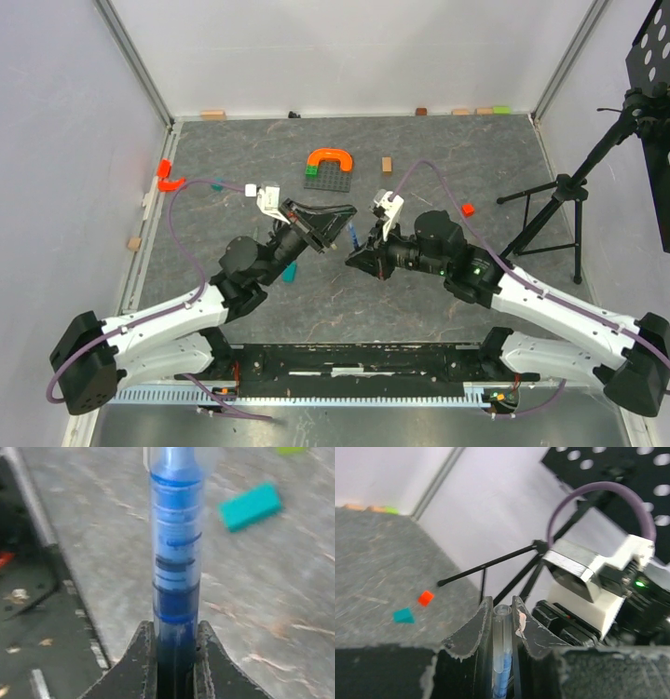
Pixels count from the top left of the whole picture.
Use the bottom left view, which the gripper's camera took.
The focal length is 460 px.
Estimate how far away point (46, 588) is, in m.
0.44
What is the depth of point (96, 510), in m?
0.46
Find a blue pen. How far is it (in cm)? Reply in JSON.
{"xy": [176, 550], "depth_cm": 9.2}
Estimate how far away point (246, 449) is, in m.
0.42
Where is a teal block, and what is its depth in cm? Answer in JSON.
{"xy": [250, 505], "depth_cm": 38.8}
